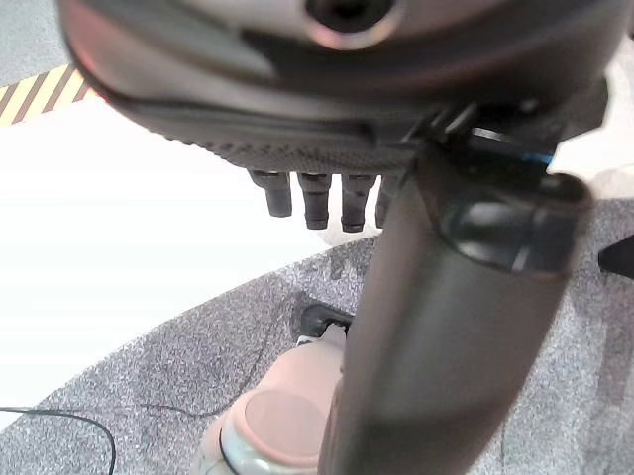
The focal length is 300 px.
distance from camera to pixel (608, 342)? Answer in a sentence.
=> I'd estimate 52.9 cm.
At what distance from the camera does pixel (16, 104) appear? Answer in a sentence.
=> It's about 57.0 cm away.
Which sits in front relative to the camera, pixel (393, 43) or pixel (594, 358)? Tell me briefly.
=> Pixel (393, 43), I think.
